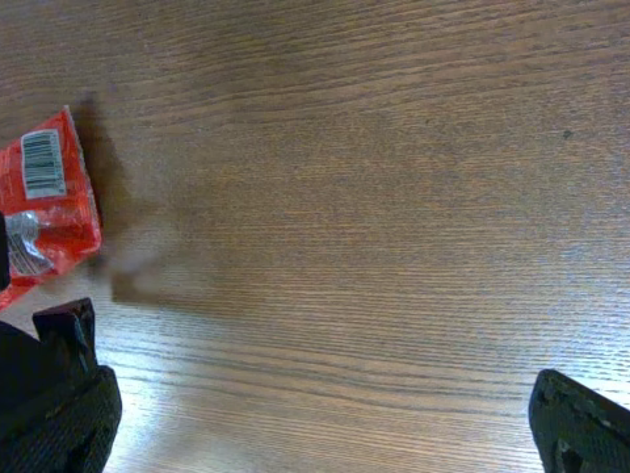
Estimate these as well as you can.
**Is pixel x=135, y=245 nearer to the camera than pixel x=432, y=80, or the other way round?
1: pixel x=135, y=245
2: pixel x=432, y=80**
2

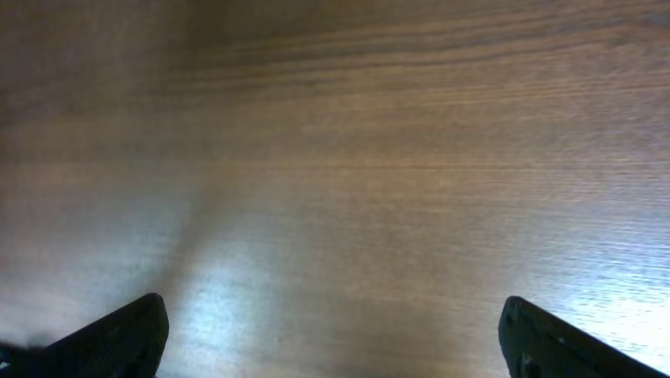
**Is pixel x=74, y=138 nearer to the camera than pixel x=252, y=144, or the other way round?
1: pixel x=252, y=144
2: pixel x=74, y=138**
1

